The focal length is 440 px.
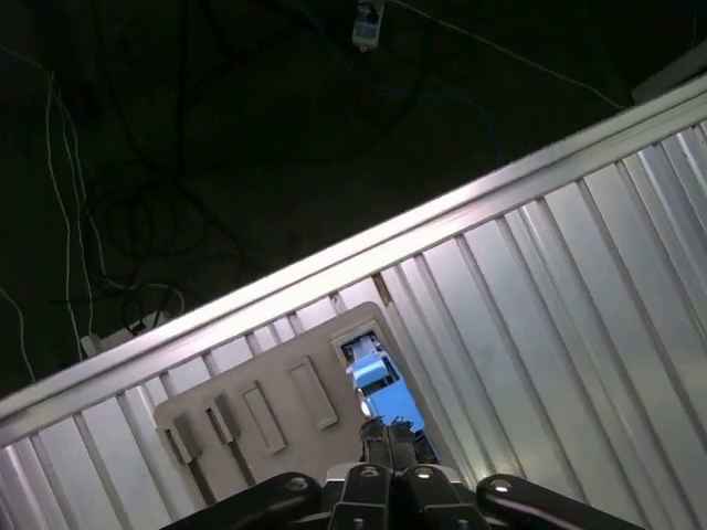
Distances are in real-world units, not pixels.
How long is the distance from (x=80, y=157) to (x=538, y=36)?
135.3 cm

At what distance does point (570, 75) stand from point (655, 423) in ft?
3.900

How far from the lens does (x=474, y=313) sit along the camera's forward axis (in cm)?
37.8

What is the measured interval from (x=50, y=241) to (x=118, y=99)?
437 mm

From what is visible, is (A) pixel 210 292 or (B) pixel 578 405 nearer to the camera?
(B) pixel 578 405

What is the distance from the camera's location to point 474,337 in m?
0.377

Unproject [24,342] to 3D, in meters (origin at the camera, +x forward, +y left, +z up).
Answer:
(1.188, 0.904, -0.199)

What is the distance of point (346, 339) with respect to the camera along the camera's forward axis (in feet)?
1.108

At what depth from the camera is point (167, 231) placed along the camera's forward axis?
3.941 ft

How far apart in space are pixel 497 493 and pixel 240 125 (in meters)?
1.244

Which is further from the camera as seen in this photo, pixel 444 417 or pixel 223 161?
pixel 223 161

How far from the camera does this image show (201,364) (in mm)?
369

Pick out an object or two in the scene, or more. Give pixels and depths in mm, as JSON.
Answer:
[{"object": "disk", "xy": [378, 375], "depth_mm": 211}, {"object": "dark floor", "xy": [168, 160], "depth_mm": 1203}]

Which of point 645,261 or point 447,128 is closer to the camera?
point 645,261

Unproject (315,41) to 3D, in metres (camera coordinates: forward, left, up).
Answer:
(1.220, 0.107, 0.644)

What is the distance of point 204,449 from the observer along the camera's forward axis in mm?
355

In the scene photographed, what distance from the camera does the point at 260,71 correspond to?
121.0cm

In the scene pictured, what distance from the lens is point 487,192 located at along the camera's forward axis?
0.381m
